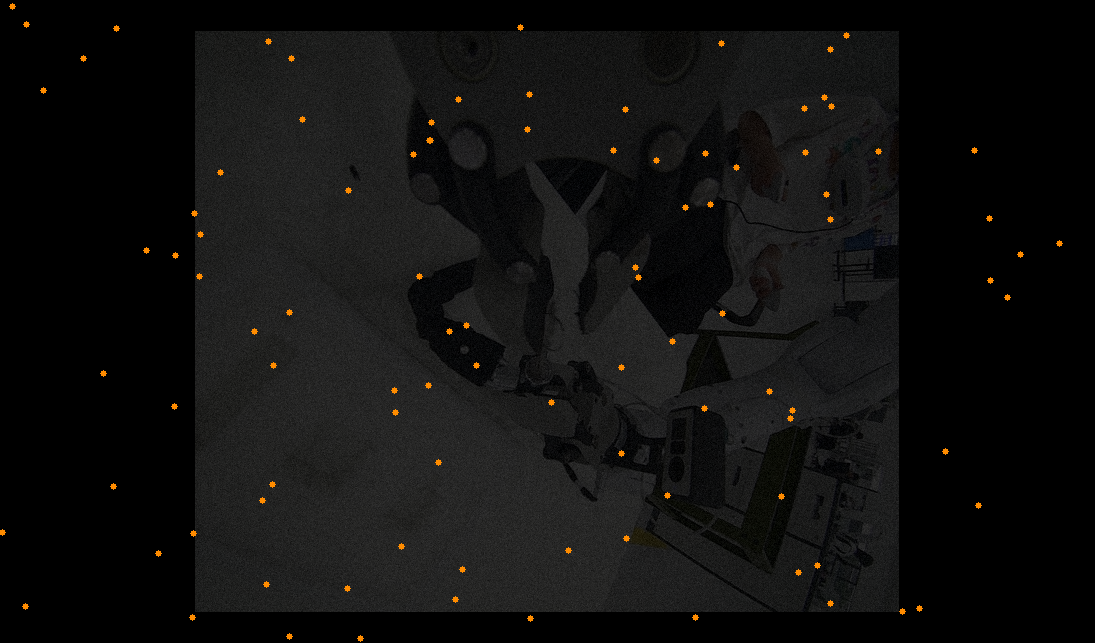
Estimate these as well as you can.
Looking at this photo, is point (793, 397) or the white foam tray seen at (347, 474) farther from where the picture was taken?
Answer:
point (793, 397)
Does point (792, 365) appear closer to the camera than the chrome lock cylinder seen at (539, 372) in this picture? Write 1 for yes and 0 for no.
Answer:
0
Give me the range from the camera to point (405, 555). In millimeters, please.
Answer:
roughly 235 mm
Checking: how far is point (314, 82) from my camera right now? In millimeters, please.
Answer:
roughly 207 mm
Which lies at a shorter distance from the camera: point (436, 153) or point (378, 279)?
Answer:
point (436, 153)
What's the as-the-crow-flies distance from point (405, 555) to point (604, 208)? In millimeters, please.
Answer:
roughly 340 mm
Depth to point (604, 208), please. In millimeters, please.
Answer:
roughly 84 mm
